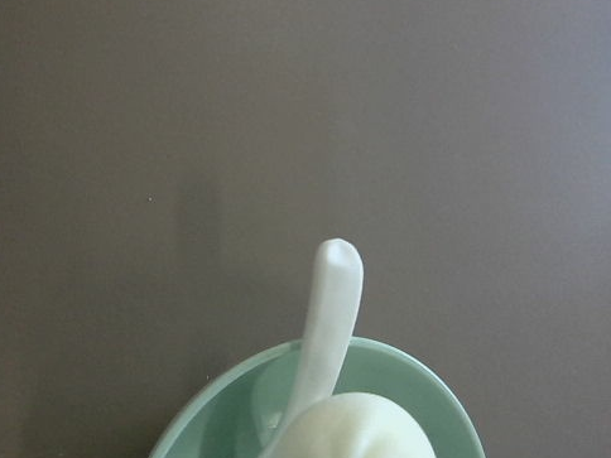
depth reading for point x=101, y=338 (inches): 8.9
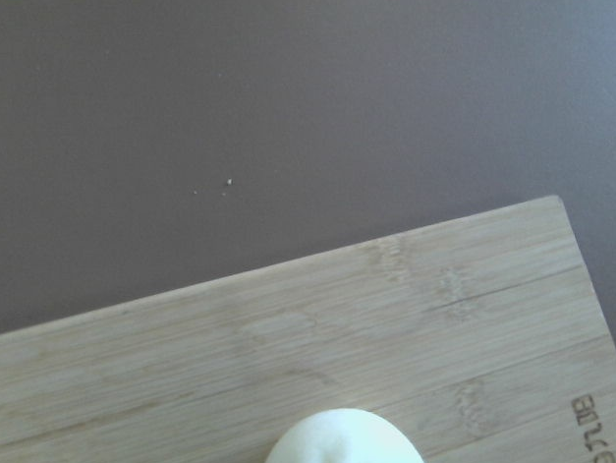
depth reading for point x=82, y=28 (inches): 8.3
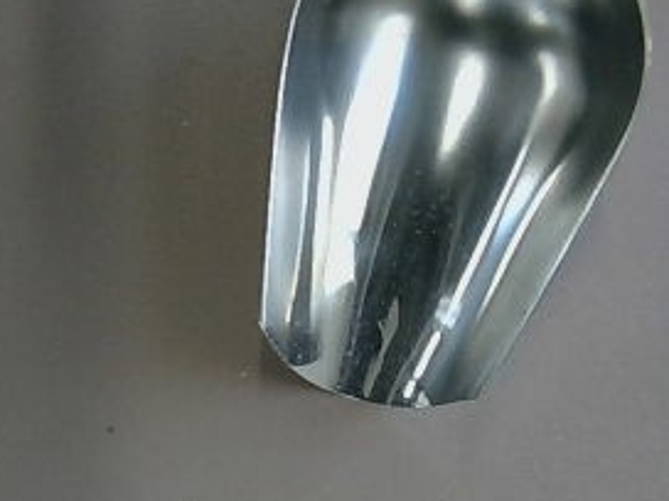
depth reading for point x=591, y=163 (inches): 12.5
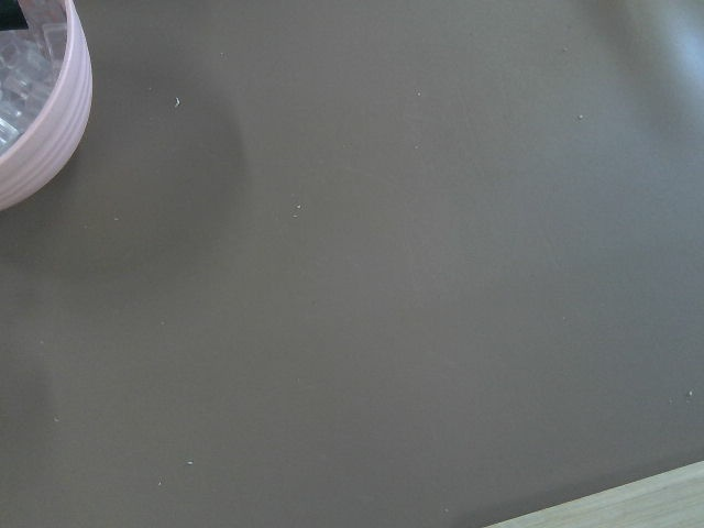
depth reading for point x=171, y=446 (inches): 13.0
